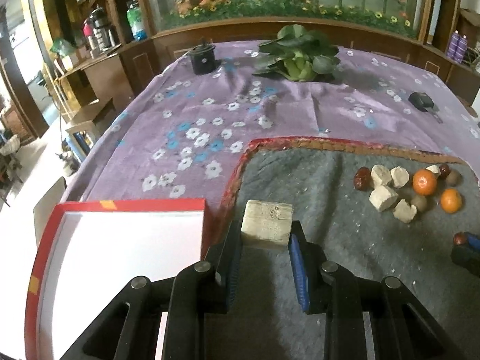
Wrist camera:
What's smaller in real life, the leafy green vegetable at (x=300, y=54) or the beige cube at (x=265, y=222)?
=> The beige cube
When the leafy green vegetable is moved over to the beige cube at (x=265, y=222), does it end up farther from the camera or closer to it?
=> Closer
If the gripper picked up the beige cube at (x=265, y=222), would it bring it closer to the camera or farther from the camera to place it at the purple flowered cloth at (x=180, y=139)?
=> Farther
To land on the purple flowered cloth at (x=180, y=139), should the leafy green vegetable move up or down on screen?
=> Down
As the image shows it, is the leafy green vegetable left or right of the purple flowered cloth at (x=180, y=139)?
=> Right
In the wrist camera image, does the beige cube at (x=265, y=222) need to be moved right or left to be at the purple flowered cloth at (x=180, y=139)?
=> Left
